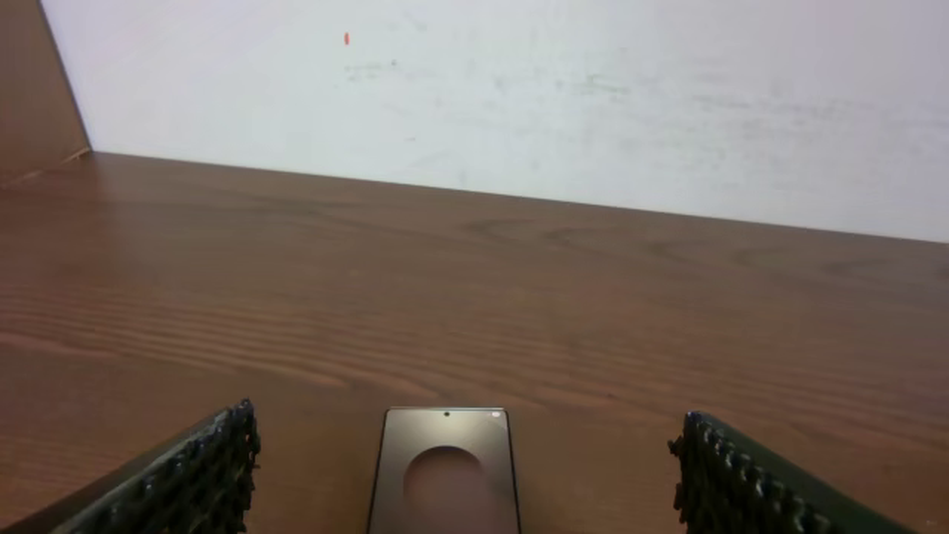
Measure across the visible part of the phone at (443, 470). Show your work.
Real size ≈ 7.8 cm
Opposite edges: (375, 470), (513, 470)
Apparent size = 513 − 375 = 138 px
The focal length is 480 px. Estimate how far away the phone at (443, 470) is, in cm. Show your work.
Distance = focal length × real size ÷ apparent size = 480 × 7.8 ÷ 138 = 27.1 cm
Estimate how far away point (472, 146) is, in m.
0.586
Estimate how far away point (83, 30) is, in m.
0.539
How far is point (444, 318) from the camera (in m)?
0.390
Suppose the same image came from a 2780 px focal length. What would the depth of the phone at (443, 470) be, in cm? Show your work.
Distance = focal length × real size ÷ apparent size = 2780 × 7.8 ÷ 138 = 157.1 cm
